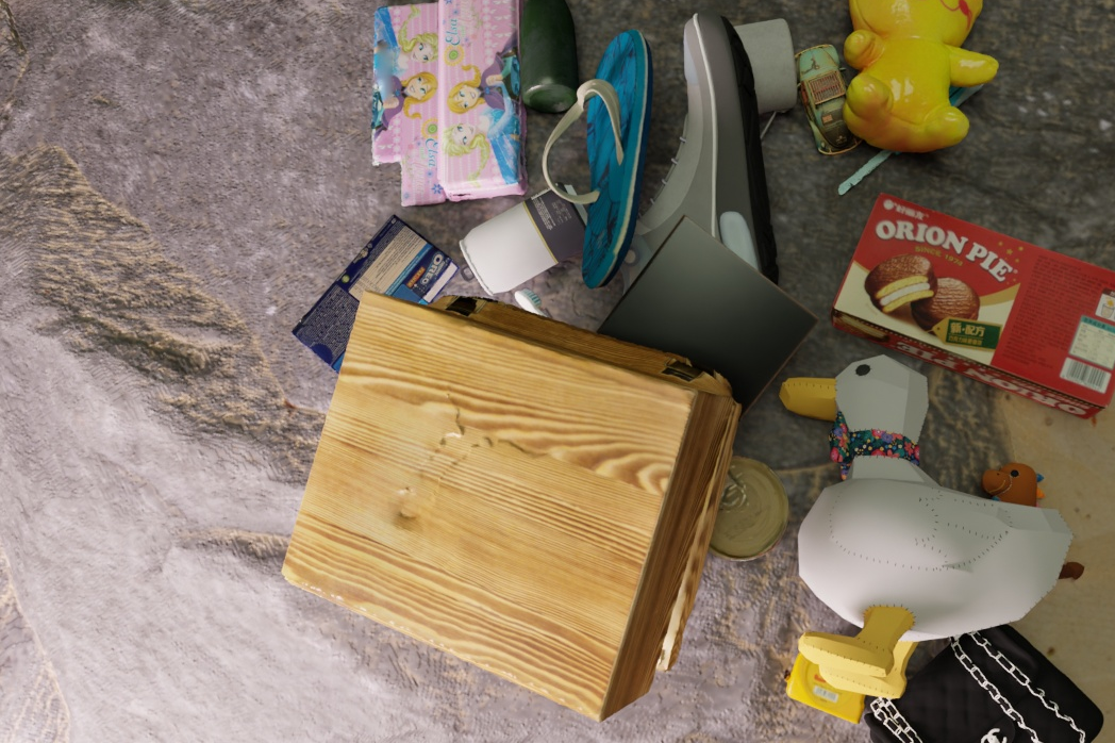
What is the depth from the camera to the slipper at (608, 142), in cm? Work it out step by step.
Edge pixels: (627, 30), (591, 288)
True size across the line of sight ≈ 22.4 cm
Size in the image = √((627 − 591)² + (288 − 30)²) = 260 px
Focal length ≈ 980 px
Depth = focal length × true size / size in the image = 980 × 22.4 / 260 = 84.4 cm
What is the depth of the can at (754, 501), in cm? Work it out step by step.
Edge pixels: (761, 462), (736, 560)
True size across the line of sight ≈ 8.6 cm
Size in the image = √((761 − 736)² + (560 − 462)²) = 101 px
Depth = focal length × true size / size in the image = 980 × 8.6 / 101 = 83.4 cm
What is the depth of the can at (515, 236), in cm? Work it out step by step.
Edge pixels: (469, 268), (585, 210)
True size across the line of sight ≈ 11.9 cm
Size in the image = √((585 − 469)² + (268 − 210)²) = 130 px
Depth = focal length × true size / size in the image = 980 × 11.9 / 130 = 89.7 cm
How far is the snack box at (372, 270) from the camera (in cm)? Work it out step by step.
Edge pixels: (428, 241), (322, 360)
True size across the line of sight ≈ 15.1 cm
Size in the image = √((428 − 322)² + (360 − 241)²) = 159 px
Depth = focal length × true size / size in the image = 980 × 15.1 / 159 = 93.1 cm
